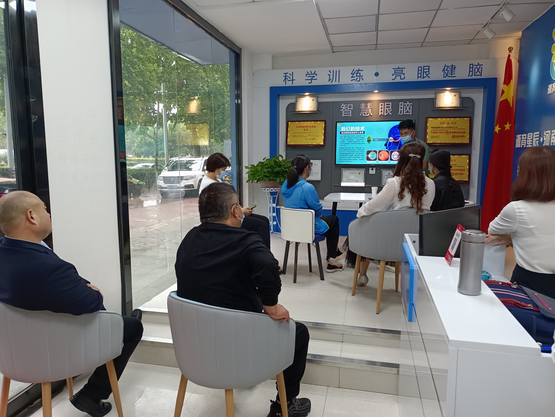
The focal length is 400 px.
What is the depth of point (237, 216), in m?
2.053
